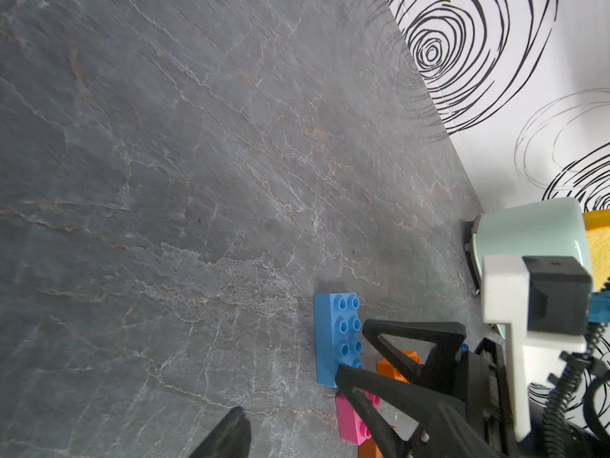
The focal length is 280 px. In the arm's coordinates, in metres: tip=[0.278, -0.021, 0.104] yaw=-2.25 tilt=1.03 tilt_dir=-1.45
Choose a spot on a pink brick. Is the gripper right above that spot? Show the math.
Pink brick: at (354, 432)
Going straight down, the gripper lands at: (207, 376)
Offset right in the picture: about 0.108 m
Offset up in the picture: about -0.051 m
Picture right, in the arm's axes = (cos(yaw), sin(yaw)) = (cos(-2.25), sin(-2.25)) = (-0.628, -0.778)
Picture up, in the arm's axes = (-sin(yaw), cos(yaw)) = (0.778, -0.628)
Move = offset right * picture right + offset up * picture up = 0.108 * (-0.628, -0.778) + (-0.051) * (0.778, -0.628) = (-0.108, -0.052) m
New position = tip + move = (0.278, -0.021) + (-0.108, -0.052) = (0.170, -0.073) m
Length of the move = sqrt((-0.108)^2 + (-0.052)^2) = 0.120 m
Lined up (within 0.02 m)? 0.120 >= 0.02, so no
